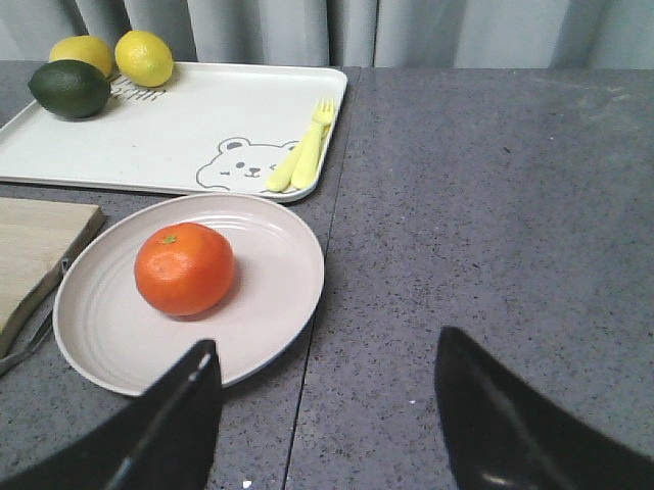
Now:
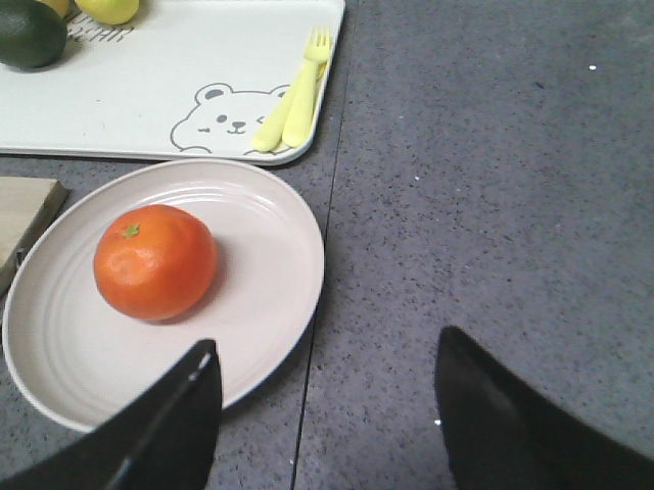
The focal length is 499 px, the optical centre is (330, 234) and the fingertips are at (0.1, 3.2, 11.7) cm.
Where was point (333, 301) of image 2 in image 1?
[329, 309]
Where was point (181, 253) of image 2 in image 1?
[209, 259]
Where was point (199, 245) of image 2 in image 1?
[223, 255]
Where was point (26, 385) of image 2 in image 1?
[72, 358]
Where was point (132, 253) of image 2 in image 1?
[170, 256]
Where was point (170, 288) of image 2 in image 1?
[197, 287]
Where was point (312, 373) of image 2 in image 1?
[310, 362]
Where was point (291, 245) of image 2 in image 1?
[296, 264]
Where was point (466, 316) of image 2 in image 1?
[439, 323]
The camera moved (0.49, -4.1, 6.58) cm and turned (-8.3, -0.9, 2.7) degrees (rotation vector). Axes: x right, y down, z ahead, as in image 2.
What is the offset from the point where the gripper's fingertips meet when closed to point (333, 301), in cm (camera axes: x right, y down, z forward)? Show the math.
In image 1: (329, 309)
Lens distortion: small
Without the rotation = (329, 309) rotated by (8.3, 0.9, -2.7) degrees = (339, 236)
Parallax in y = 236 - 301 = -65 px
Pixels from centre = 236 - 234 = 2 px
Depth = (focal length * move down - pixels from centre * move ahead) / parallax = (499 * (-4.1) - 2 * 6.58) / (-65) = (-2045.9 - 13.16) / (-65) = -2059.06 / (-65) = 31.7 cm
Right of the camera = (x - centre x) * depth / focal length = (333 - 330) * 31.7 / 499 = 0.2 cm
Down from the camera = (y - centre y) * depth / focal length = (301 - 234) * 31.7 / 499 = 4.3 cm
Offset = (right, down, depth) - fingertips = (0.2, 4.3, 31.7) - (0.1, 3.2, 11.7) = (0.1, 1.1, 20.0) cm
Between the fingers? no
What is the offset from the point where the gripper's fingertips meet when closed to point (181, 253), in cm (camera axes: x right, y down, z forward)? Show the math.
In image 1: (209, 259)
Lens distortion: small
Without the rotation = (209, 259) rotated by (8.3, 0.9, -2.7) degrees = (217, 192)
Parallax in y = 192 - 253 = -61 px
Pixels from centre = 192 - 234 = -42 px
Depth = (focal length * move down - pixels from centre * move ahead) / parallax = (499 * (-4.1) - (-42) * 6.58) / (-61) = (-2045.9 - (-276.36)) / (-61) = -1769.54 / (-61) = 29.0 cm
Right of the camera = (x - centre x) * depth / focal length = (181 - 330) * 29.0 / 499 = -8.7 cm
Down from the camera = (y - centre y) * depth / focal length = (253 - 234) * 29.0 / 499 = 1.1 cm
Offset = (right, down, depth) - fingertips = (-8.7, 1.1, 29.0) - (0.1, 3.2, 11.7) = (-8.8, -2.1, 17.3) cm
Between the fingers? no
